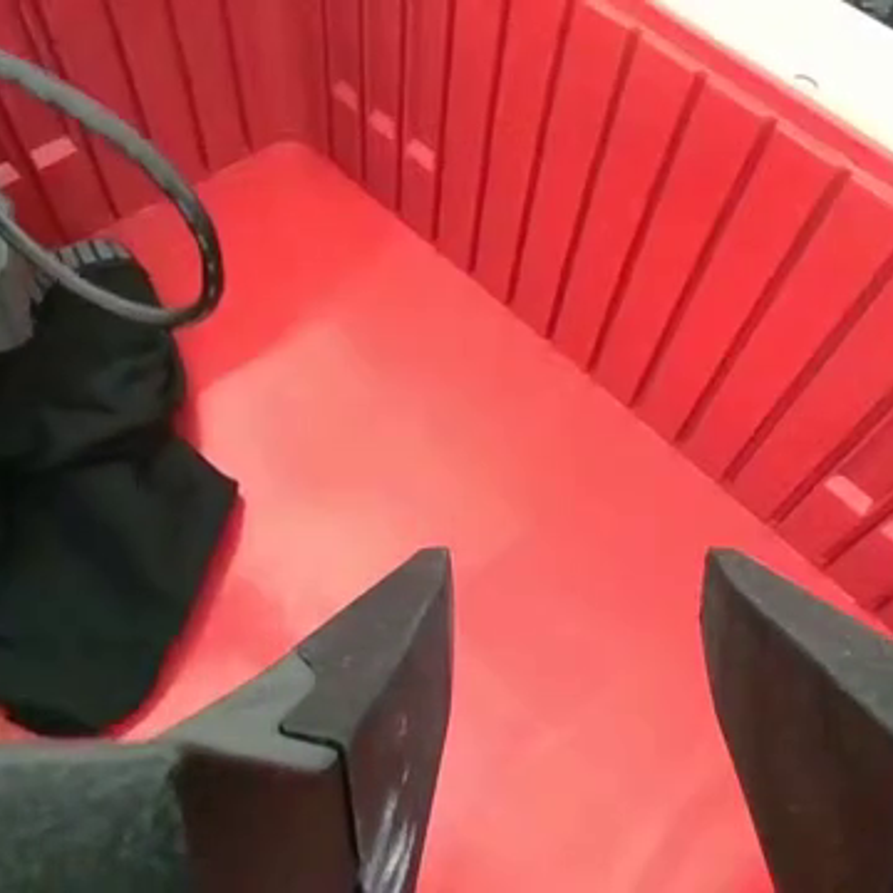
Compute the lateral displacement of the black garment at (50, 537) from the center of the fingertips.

Left by 20.3 cm.

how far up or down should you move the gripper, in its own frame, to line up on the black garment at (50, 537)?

Down by 10.0 cm.

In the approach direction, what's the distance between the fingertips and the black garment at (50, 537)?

Roughly 21.2 cm.

